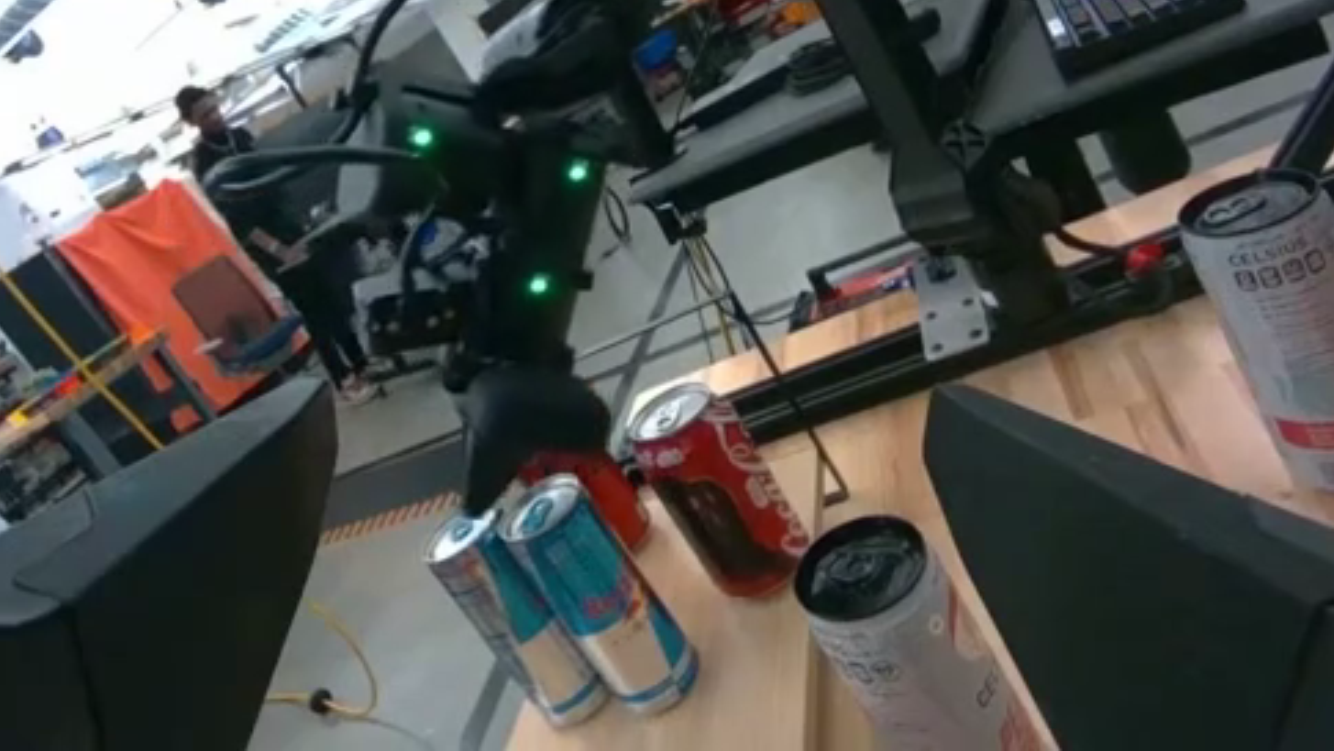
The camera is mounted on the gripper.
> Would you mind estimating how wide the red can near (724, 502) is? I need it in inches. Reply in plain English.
The red can near (724, 502) is approximately 2.4in in width.
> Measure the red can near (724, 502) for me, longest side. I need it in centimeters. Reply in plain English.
Lengthwise, the red can near (724, 502) comes in at around 13.0cm.
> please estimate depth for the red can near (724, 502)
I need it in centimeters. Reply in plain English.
The estimated depth of the red can near (724, 502) from the camera is 50.5cm.
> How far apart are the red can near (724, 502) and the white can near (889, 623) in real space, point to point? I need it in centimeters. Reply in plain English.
Going straight from the red can near (724, 502) to the white can near (889, 623) covers 18.3cm.
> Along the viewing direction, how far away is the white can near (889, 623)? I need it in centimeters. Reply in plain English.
The distance between the lens and the white can near (889, 623) is 32.4cm.
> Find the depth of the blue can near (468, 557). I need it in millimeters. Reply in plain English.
The camera is separated from the blue can near (468, 557) by 491mm.
